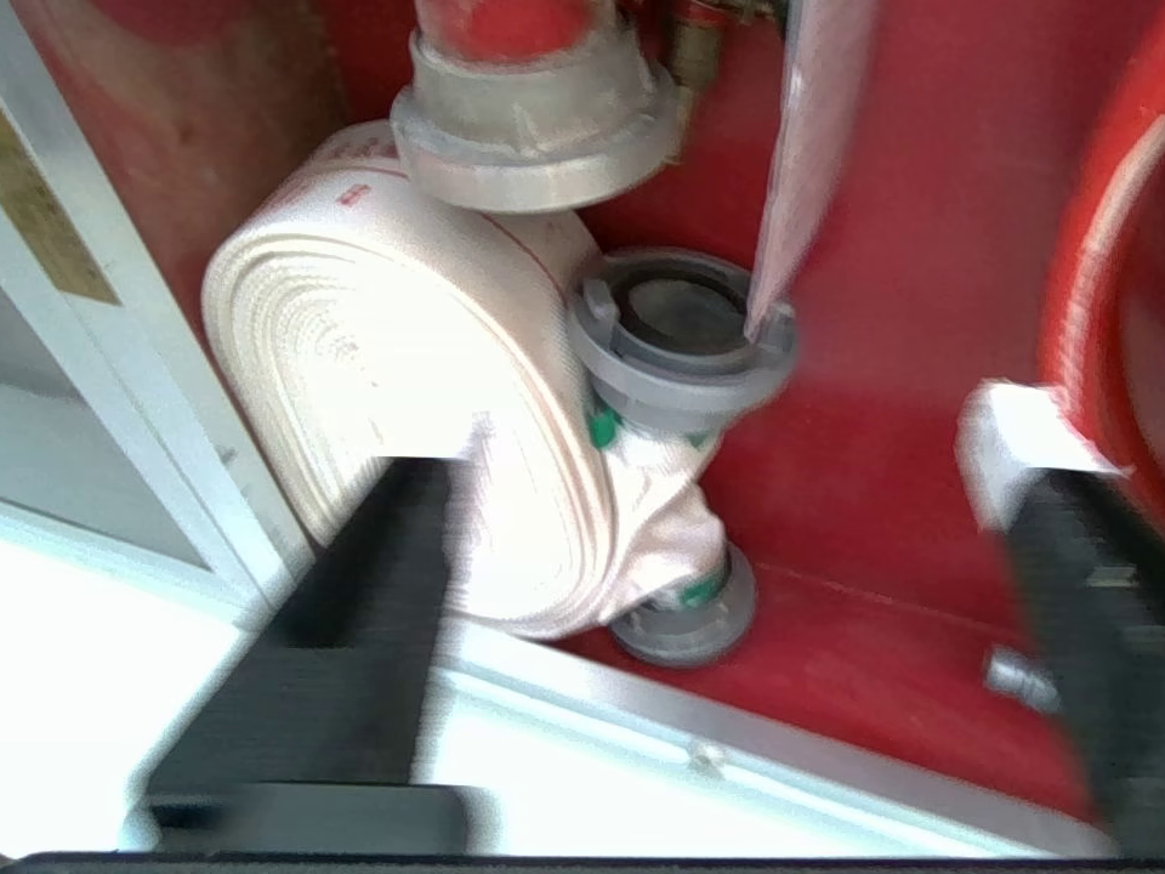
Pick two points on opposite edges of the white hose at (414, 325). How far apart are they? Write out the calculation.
True size ≈ 28.3 cm
Edges: (315, 156), (589, 625)
Size in the image = sqrt((589 - 315)^2 + (625 - 156)^2) = 543 px
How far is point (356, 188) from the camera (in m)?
0.33
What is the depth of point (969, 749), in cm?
48.0
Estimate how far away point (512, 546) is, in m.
0.43
